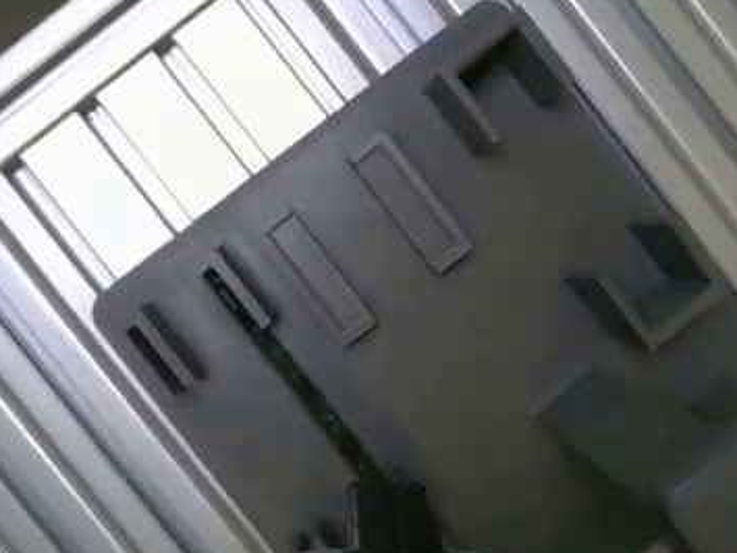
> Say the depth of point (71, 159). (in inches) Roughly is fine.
13in
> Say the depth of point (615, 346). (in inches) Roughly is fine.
13in
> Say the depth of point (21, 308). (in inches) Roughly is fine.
13in
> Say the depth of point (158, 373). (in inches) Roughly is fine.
12in
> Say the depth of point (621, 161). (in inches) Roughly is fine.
13in
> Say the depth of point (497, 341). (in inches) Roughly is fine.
13in
